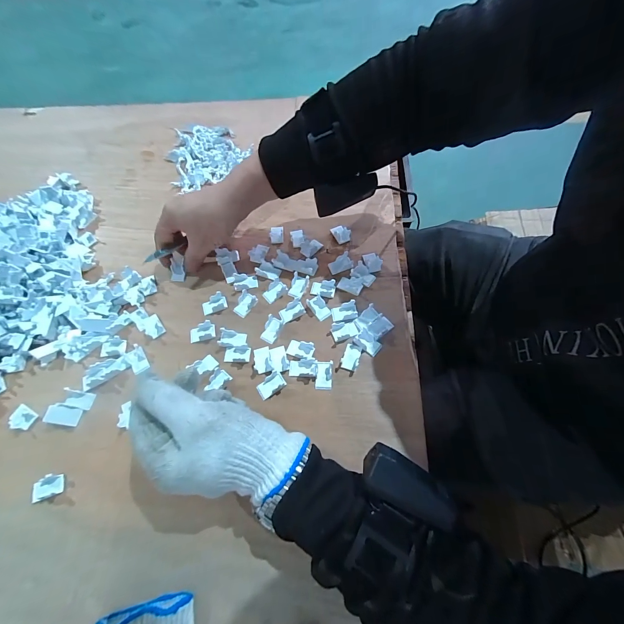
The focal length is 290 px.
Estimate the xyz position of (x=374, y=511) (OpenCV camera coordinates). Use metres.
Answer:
(0.045, 0.146, 0.216)

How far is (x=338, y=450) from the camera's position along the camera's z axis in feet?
0.96

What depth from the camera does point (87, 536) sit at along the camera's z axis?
275 mm

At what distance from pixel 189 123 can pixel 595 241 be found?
0.61 metres

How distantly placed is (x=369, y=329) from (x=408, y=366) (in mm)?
60

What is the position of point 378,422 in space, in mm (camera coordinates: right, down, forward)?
(69, 115, 305)

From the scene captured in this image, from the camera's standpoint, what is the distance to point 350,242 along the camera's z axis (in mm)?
408

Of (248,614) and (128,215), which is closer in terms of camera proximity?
(248,614)

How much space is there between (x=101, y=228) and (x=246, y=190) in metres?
0.27

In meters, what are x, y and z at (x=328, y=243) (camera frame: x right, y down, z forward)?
(0.023, -0.096, 0.411)

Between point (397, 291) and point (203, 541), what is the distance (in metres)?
0.33

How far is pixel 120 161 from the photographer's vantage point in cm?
51.0

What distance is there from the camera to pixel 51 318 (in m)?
0.36

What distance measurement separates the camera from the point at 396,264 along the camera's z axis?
15.37 inches

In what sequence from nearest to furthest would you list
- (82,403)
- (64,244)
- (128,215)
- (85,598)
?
1. (85,598)
2. (82,403)
3. (64,244)
4. (128,215)

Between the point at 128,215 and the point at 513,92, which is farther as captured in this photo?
the point at 128,215

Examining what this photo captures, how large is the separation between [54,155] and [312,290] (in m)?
0.55

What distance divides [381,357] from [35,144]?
2.369 feet

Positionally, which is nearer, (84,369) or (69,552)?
(69,552)

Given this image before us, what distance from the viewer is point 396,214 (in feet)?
1.42

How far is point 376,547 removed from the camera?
0.655 feet

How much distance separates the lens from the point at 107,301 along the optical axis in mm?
363

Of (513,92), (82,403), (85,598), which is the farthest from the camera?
(82,403)
